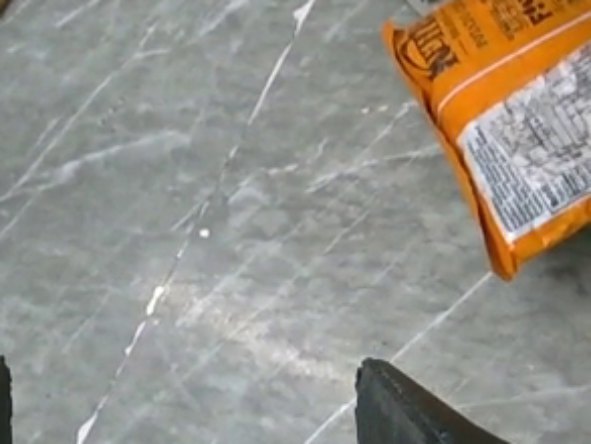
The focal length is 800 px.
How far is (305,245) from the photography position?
1.518 feet

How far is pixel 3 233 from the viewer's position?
534 millimetres

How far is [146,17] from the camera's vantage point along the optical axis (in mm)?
573

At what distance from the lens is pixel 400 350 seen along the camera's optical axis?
0.422 m

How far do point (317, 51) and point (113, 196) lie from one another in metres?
0.161

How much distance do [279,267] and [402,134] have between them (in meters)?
0.105

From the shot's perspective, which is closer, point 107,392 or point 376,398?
point 376,398

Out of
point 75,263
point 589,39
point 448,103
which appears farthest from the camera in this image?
point 75,263

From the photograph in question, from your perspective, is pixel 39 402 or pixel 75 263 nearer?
pixel 39 402

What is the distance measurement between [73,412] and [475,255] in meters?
0.249

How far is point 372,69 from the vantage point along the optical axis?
498mm

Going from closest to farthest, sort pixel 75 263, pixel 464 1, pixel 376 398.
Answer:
pixel 376 398, pixel 464 1, pixel 75 263

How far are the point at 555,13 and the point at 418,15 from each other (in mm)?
120

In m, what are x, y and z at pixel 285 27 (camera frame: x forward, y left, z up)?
(0.531, 0.008, 0.127)

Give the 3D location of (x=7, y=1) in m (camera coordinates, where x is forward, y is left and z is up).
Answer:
(0.627, 0.232, 0.177)

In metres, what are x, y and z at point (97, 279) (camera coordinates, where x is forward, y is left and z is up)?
(0.496, 0.126, -0.037)

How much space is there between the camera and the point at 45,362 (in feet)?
1.584

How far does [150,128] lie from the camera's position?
1.744ft

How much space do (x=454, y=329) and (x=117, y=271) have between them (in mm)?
209

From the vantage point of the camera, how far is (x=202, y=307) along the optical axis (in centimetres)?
46.5

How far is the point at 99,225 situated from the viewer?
20.17 inches

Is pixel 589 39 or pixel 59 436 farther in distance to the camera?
pixel 59 436

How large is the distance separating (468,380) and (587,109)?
0.460 feet
